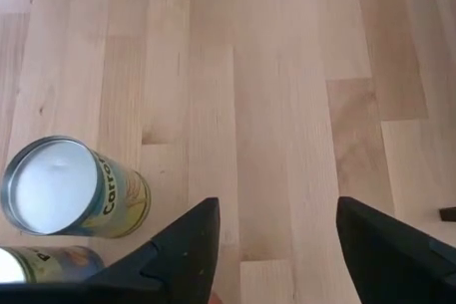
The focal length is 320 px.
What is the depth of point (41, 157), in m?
0.223
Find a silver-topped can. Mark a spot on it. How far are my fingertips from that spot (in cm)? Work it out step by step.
Where the fingertips would meet: at (283, 212), depth ≈ 10.9 cm
Silver-topped can: at (72, 194), depth ≈ 21.4 cm
Forward = object depth − fingertip depth = 21.4 − 10.9 = 10.5 cm
Right of the fingertips ≈ -13.1 cm
Down from the fingertips ≈ 0.6 cm
Straight-line distance = √(forward² + right² + down²) = √(10.5² + (-13.1)² + 0.6²) = 16.8 cm
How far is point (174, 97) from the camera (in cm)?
33.3
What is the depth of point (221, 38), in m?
0.347
